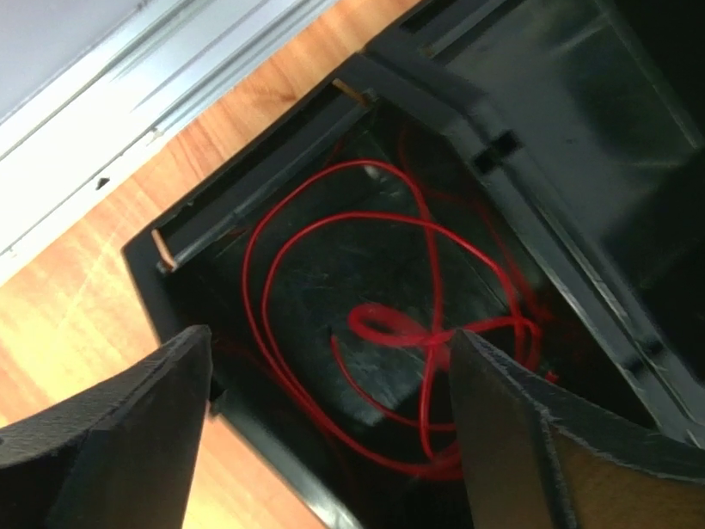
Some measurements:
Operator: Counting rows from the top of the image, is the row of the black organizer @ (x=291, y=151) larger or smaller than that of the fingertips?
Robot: smaller
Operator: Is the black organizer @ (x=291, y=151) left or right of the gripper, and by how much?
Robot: left: 0.6 in
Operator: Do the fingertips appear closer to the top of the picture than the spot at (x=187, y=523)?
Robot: yes
